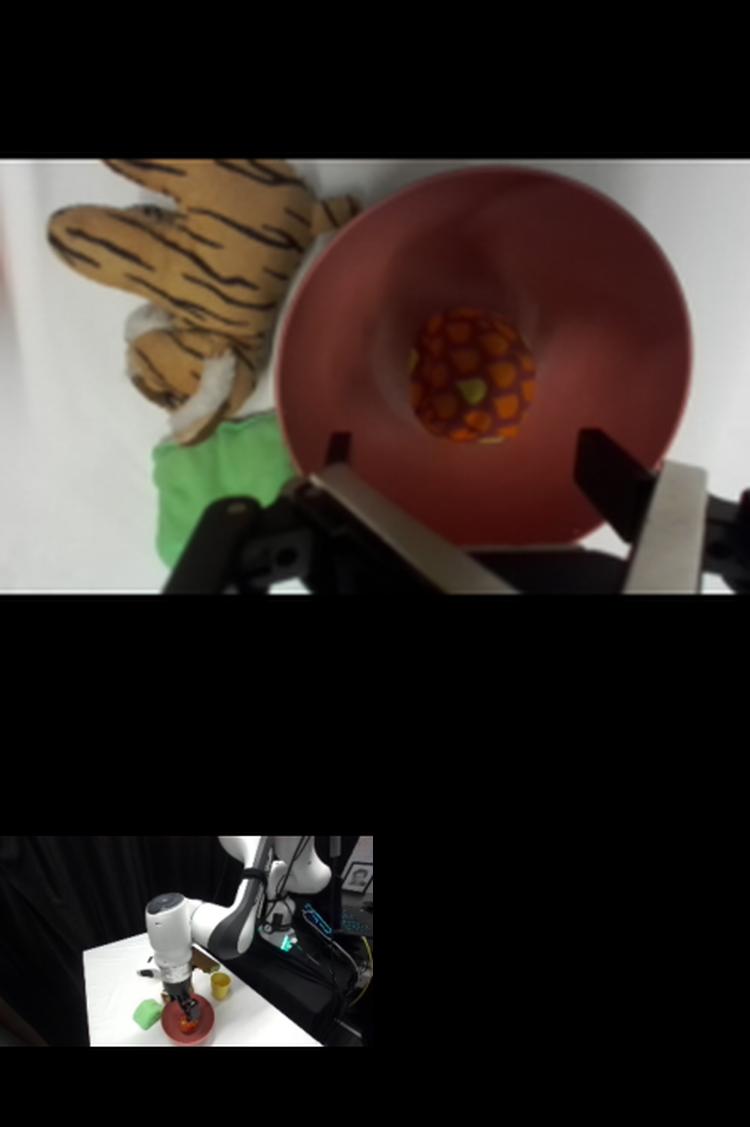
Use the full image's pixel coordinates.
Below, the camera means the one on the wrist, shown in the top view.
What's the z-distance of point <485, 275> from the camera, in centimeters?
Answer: Its depth is about 21.2 cm.
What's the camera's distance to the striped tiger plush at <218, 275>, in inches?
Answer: It's roughly 6.4 in from the lens.
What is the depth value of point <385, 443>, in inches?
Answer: The depth is 8.9 in.
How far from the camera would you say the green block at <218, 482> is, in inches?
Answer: It's about 8.6 in away.
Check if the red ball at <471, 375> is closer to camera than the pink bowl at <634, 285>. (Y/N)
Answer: N
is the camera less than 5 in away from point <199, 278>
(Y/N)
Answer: N
